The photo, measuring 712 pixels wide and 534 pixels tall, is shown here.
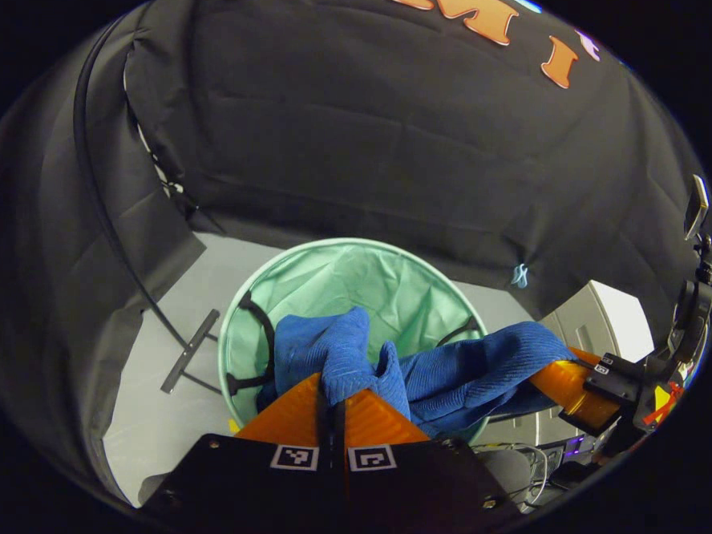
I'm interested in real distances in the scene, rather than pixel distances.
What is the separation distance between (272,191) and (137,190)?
43.7 centimetres

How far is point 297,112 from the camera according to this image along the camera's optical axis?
52.8cm

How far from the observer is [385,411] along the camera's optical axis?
9.7cm

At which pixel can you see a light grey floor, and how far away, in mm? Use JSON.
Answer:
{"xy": [159, 424], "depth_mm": 413}

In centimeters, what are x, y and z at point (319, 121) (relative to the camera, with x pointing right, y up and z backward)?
(-8.6, 42.7, -55.8)

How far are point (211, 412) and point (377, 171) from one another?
91.5 cm

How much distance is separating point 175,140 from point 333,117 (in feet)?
1.551

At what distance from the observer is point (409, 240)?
3.148 ft

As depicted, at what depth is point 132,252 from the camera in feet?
1.833

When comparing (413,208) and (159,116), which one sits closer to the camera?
(159,116)

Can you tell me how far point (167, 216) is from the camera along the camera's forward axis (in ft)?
2.148

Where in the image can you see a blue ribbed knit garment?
(465, 371)

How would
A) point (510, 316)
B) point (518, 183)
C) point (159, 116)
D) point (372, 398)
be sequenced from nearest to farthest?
point (372, 398) → point (159, 116) → point (518, 183) → point (510, 316)

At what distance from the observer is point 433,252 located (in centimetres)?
102.6

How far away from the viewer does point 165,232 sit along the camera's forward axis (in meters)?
0.668

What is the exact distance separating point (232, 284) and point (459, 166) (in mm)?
867

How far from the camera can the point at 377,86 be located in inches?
18.66

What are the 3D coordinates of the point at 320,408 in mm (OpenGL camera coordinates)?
(-15, -72, -98)

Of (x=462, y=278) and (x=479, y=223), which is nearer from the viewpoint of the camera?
(x=479, y=223)

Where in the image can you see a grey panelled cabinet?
(604, 316)
